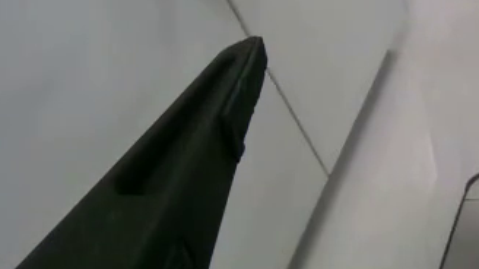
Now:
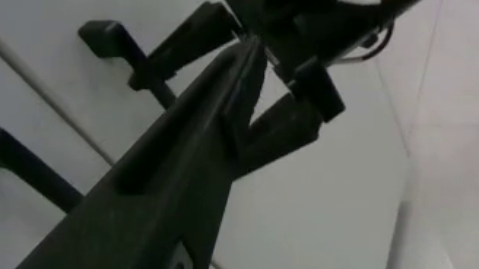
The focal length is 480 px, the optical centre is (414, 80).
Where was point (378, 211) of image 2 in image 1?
[371, 46]
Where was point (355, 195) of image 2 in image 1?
[354, 24]
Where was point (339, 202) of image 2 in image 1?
[340, 24]
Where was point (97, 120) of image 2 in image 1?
out of view
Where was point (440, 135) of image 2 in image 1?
[438, 2]
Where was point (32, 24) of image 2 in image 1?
out of view
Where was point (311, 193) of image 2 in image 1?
[319, 7]
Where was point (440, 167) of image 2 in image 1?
[432, 29]
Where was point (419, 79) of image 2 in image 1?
out of view
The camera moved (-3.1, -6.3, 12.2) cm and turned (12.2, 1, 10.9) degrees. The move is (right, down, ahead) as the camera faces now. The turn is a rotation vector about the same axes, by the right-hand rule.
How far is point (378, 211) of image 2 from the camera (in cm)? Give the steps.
Same point in image 1: (371, 46)
Lens distortion: small
Corrected for the turn = (371, 46) rotated by (-12.2, -1, -10.9) degrees = (366, 158)
Shift in y = 158 - 211 = -53 px
Pixels from centre = 158 - 80 = 78 px
Depth = (focal length * move down - pixels from centre * move ahead) / shift = (480 * (-6.3) - 78 * 12.2) / (-53) = (-3024 - 951.6) / (-53) = -3975.6 / (-53) = 75.0 cm
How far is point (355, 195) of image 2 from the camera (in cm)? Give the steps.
Same point in image 1: (354, 24)
Lens distortion: small
Corrected for the turn = (354, 24) rotated by (-12.2, -1, -10.9) degrees = (346, 139)
Shift in y = 139 - 195 = -56 px
Pixels from centre = 139 - 80 = 59 px
Depth = (focal length * move down - pixels from centre * move ahead) / shift = (480 * (-6.3) - 59 * 12.2) / (-56) = (-3024 - 719.8) / (-56) = -3743.8 / (-56) = 66.9 cm
